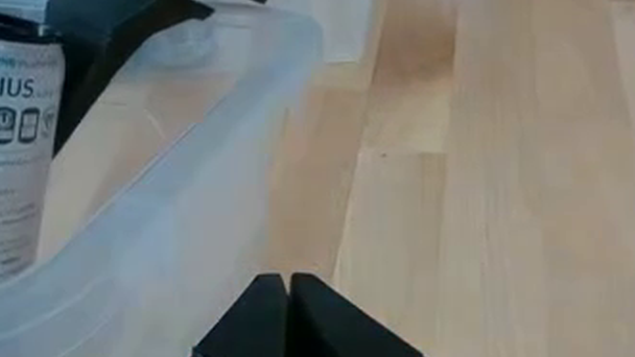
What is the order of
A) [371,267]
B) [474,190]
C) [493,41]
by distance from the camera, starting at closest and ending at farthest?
[371,267], [474,190], [493,41]

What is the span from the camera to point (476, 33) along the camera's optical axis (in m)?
0.440

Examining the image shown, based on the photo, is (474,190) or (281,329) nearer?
(281,329)

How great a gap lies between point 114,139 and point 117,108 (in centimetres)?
3.0

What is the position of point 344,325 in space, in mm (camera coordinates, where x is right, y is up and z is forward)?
(3, -20, 85)

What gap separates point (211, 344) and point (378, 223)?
0.863ft

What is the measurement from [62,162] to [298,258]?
6.48 inches

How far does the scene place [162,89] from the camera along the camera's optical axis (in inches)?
16.24

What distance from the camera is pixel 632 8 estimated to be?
451mm

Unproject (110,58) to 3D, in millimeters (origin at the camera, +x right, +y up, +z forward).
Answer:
(-70, 41, 202)

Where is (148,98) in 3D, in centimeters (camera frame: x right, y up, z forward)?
(-11.4, 5.3, 40.6)

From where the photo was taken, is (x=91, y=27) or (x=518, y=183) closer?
(x=91, y=27)

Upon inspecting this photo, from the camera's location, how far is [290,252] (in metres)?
0.323

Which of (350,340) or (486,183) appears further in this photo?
(486,183)

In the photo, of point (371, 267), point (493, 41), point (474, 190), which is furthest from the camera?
point (493, 41)

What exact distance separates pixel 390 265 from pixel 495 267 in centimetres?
4.9

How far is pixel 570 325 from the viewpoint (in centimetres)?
29.5

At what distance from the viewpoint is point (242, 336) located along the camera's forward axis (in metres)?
0.078

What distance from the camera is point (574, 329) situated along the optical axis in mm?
294

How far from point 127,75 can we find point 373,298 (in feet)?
0.780

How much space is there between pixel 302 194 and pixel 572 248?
0.444ft

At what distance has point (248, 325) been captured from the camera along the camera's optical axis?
8.2cm

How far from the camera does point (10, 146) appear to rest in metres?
0.162
